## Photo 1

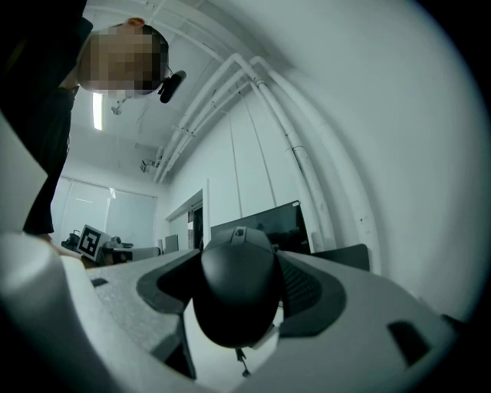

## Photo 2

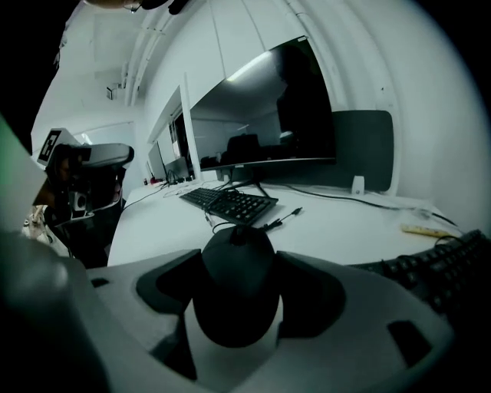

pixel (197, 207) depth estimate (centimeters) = 40
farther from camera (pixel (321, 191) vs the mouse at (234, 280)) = pixel (321, 191)
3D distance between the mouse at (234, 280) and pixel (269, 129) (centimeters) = 36
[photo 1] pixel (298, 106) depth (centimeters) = 72
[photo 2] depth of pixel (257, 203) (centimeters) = 29
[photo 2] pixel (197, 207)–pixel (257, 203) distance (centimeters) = 23
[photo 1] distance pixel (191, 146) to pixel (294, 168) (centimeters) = 230
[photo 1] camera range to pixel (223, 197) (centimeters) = 114
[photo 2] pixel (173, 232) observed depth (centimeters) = 26
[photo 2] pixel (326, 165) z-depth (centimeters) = 33
